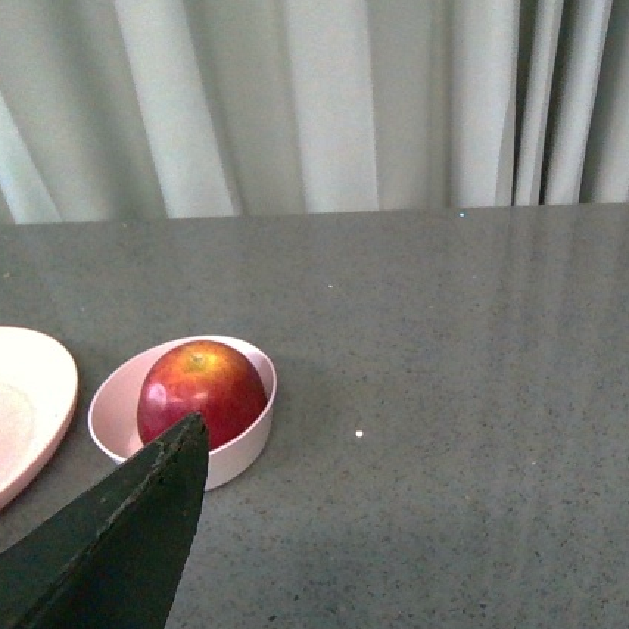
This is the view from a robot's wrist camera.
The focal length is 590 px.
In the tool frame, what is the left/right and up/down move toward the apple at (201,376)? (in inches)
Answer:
5.2 to the left, then 5.9 down
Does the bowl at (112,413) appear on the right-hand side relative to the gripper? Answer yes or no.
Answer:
No.
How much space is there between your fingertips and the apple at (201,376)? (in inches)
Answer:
11.4
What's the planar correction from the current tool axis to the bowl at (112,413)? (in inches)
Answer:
7.9 to the left, then 7.4 down
